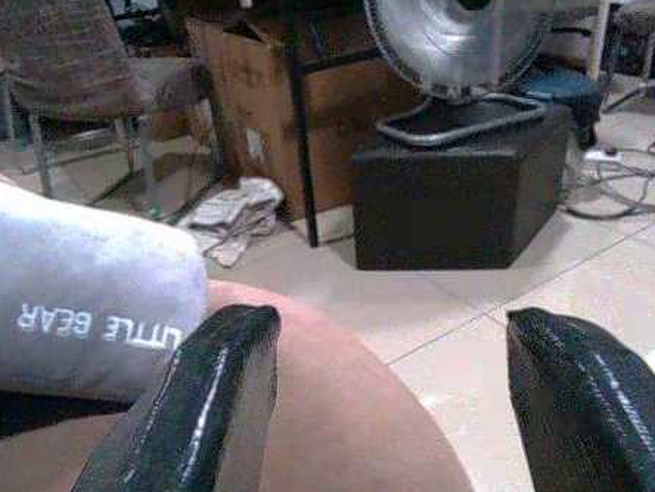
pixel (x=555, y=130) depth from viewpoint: 4.8ft
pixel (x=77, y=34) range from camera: 5.0ft
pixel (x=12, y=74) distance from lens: 5.4ft
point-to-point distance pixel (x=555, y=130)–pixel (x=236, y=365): 5.1ft
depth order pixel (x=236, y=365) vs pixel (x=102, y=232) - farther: Pixel (x=102, y=232)
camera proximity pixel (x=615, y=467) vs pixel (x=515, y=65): Pixel (x=615, y=467)
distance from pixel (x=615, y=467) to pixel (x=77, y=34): 5.5ft
